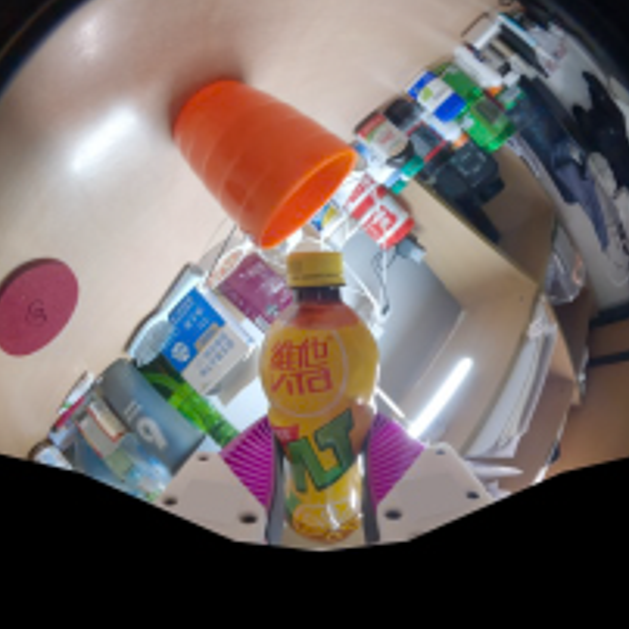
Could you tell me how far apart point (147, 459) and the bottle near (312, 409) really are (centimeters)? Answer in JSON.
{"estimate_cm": 36.3}
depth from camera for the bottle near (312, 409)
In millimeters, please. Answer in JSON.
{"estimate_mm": 103}
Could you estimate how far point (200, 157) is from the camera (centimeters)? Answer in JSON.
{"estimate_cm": 11.8}
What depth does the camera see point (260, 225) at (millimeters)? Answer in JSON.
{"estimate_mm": 117}
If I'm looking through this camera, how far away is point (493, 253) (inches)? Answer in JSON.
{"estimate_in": 18.4}
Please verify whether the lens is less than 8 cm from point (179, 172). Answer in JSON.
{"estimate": false}
